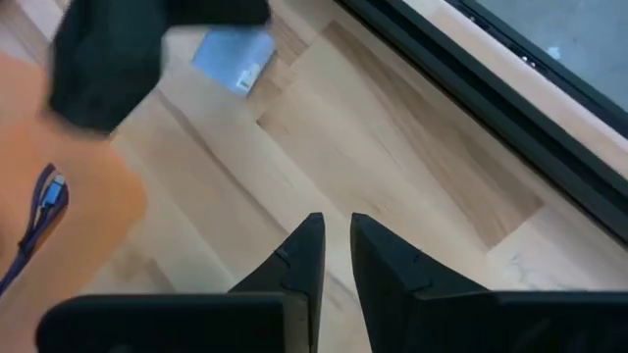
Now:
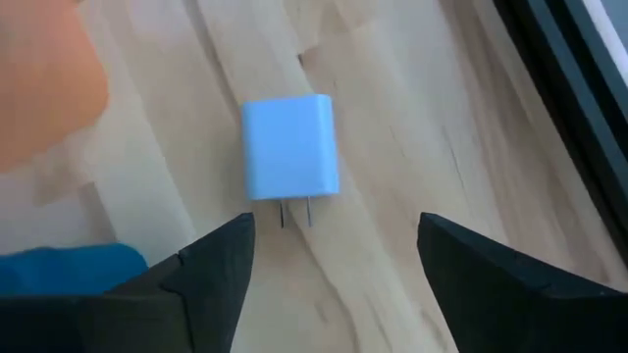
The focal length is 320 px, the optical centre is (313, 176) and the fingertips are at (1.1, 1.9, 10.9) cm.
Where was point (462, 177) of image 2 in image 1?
[398, 162]
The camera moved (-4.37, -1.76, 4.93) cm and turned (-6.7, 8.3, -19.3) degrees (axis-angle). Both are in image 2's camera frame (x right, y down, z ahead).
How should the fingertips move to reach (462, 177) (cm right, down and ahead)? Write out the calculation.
In image 1: (398, 162)
Lens distortion: small
Corrected for the turn = (398, 162) rotated by (6.7, -8.3, 19.3) degrees = (357, 147)
Parallax in x = 357 - 462 = -105 px
Pixels from centre = 357 - 313 = 44 px
Depth = (focal length * move right - pixels from centre * move ahead) / parallax = (320 * (-4.37) - 44 * 4.93) / (-105) = (-1398.4 - 216.92) / (-105) = -1615.32 / (-105) = 15.4 cm
Right of the camera = (x - centre x) * depth / focal length = (462 - 313) * 15.4 / 320 = 7.2 cm
Down from the camera = (y - centre y) * depth / focal length = (177 - 176) * 15.4 / 320 = 0.0 cm
Offset = (right, down, depth) - fingertips = (7.2, 0.0, 15.4) - (1.1, 1.9, 10.9) = (6.1, -1.9, 4.5) cm
If I closed now, would that point be between the fingertips? no
